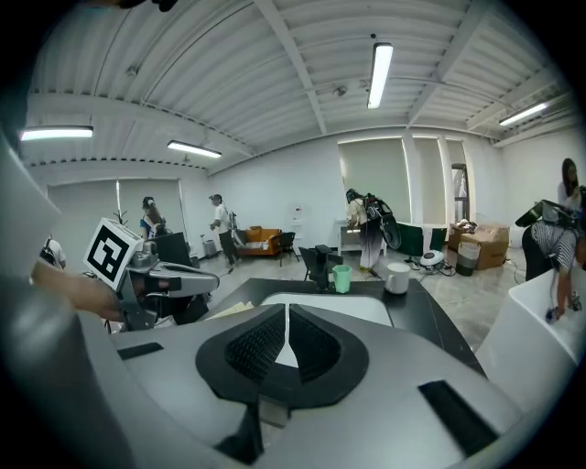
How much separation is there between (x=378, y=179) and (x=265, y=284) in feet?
10.82

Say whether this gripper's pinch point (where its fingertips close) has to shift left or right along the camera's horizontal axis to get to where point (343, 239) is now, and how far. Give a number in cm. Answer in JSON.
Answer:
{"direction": "right", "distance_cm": 123.7}

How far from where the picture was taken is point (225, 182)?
12.544ft

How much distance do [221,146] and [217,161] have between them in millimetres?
975

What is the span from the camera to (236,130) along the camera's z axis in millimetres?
2289

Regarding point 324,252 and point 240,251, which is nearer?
point 324,252

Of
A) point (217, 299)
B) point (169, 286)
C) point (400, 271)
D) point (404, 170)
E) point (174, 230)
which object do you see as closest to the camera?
point (169, 286)

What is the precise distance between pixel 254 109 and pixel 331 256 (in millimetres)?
2544

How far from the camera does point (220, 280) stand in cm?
236.5

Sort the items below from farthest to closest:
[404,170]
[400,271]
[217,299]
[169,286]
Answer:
[404,170] > [217,299] > [400,271] > [169,286]

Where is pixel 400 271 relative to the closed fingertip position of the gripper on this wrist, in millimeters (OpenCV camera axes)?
(374, 67, 274)

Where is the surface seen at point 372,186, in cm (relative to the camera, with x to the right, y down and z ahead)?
(185.1, -110.9, 276.2)

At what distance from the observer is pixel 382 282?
49.3 cm

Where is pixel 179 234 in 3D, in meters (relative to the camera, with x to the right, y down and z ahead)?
(-1.078, -0.006, 1.135)

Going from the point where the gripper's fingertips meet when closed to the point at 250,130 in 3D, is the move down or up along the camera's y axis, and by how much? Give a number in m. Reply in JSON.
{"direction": "up", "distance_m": 2.209}

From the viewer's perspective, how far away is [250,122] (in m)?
2.12

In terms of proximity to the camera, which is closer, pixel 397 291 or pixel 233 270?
pixel 397 291

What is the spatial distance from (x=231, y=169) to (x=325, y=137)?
2.74 meters

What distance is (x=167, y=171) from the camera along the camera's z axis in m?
2.74

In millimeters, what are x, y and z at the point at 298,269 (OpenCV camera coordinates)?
(161, 625, 2477)

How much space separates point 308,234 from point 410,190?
2627 mm

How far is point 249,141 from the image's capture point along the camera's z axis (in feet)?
9.31

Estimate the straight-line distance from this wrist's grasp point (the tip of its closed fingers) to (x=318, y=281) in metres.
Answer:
0.46

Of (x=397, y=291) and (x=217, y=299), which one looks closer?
(x=397, y=291)

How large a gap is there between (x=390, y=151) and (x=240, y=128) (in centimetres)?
327.2

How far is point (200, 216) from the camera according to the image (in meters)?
3.85

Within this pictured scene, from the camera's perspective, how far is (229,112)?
1708 mm
